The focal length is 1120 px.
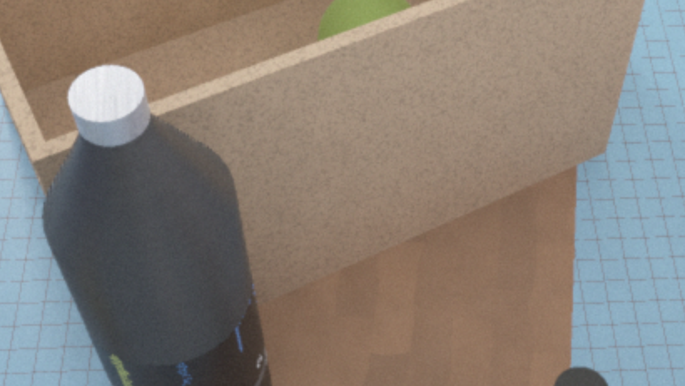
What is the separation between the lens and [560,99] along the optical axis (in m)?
0.746

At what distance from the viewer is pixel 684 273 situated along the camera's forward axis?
76.9 cm

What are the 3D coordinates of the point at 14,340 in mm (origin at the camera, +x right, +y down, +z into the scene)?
(-213, 96, 759)

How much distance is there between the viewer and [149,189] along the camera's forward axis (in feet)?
1.606

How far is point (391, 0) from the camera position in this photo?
82.2 cm

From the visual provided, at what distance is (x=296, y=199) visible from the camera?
0.693 meters

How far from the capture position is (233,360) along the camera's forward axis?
598mm

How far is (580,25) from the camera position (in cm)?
69.2

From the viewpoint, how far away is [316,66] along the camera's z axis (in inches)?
23.88

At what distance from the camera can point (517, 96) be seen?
2.358 ft

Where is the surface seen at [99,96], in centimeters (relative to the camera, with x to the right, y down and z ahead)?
(-9.8, -3.9, 46.8)
